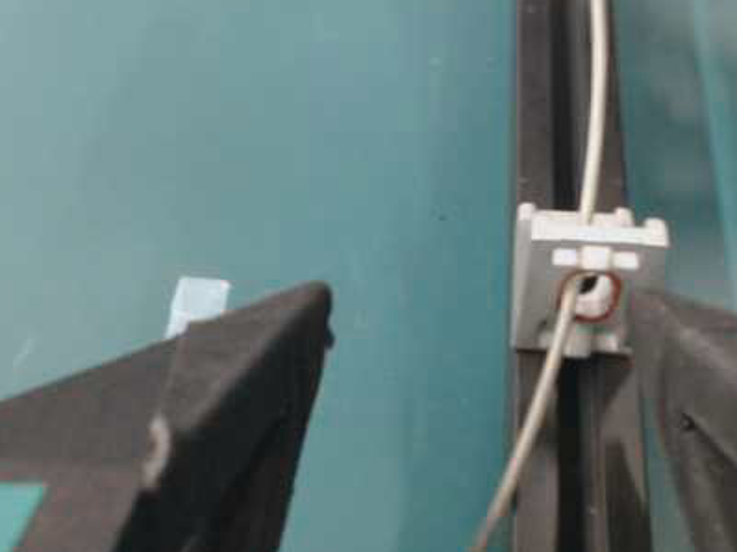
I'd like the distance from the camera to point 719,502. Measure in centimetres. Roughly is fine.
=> 13 centimetres.
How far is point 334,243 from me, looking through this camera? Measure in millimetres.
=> 249 millimetres.
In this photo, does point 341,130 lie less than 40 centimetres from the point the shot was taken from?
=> Yes.
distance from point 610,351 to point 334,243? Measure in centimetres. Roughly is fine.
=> 8 centimetres.
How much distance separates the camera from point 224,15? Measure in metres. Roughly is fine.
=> 0.29 metres.
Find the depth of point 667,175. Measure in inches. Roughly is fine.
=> 10 inches.
